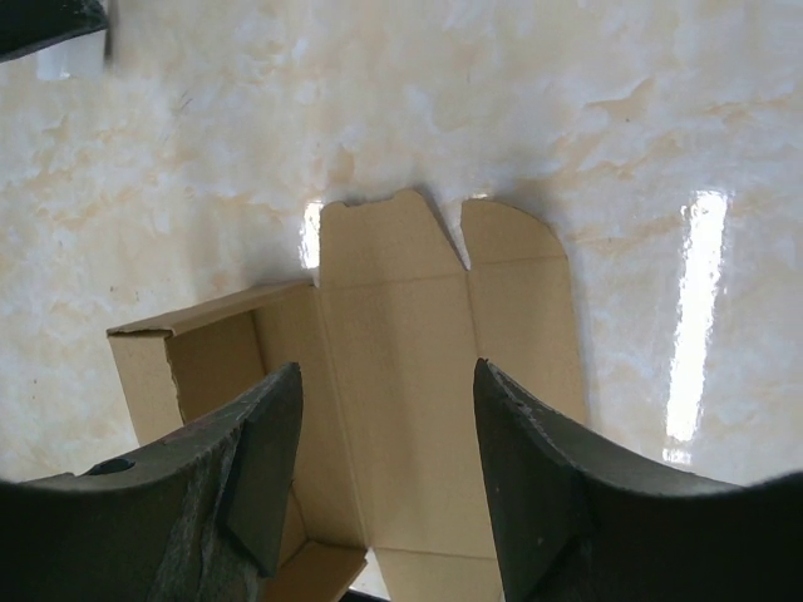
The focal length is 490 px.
1. Is 20 cm more than the distance from the fingertips to the box at (394, 329)? Answer yes or no.
Yes
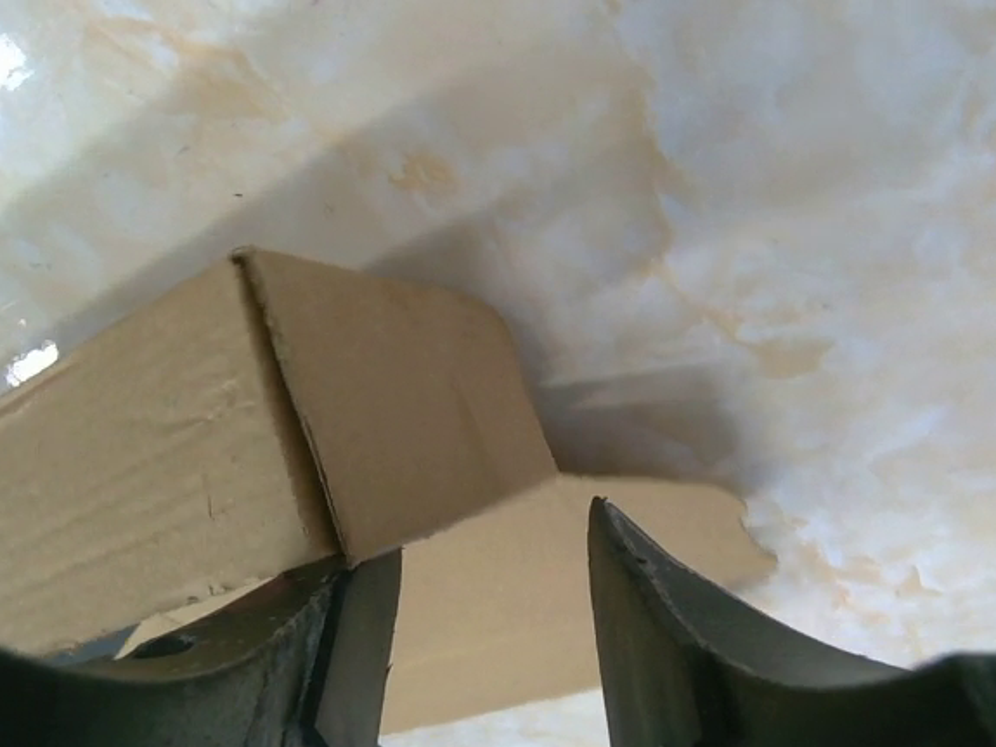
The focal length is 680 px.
2. Is 3.9 cm more than the distance from the fingertips to the box at (295, 411)? Answer yes or no.
No
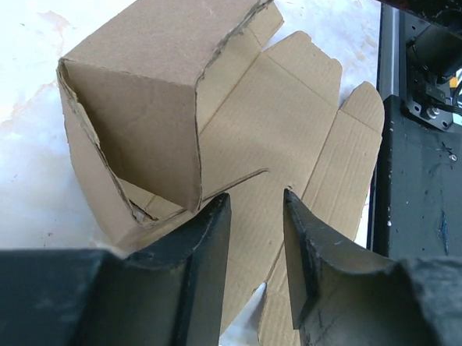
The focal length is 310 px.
3. Is 12 cm more than the distance from the fingertips to the paper box at (183, 114)? Answer yes or no.
Yes
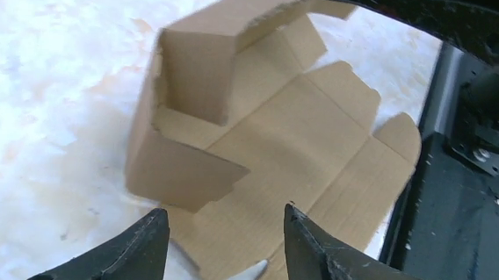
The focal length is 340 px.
4. Is 8.9 cm more than the distance from the fingertips to the paper box at (242, 133)? Answer yes or no.
No
